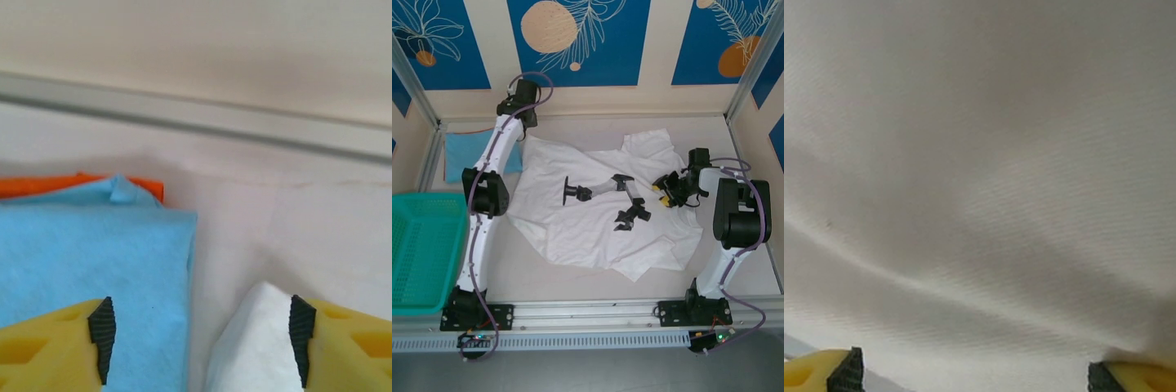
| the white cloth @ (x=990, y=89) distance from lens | 3 inches |
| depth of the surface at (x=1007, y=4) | 3 inches |
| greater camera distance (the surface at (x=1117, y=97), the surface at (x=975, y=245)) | the surface at (x=975, y=245) |
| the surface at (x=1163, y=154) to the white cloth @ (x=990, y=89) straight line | 1 inch |
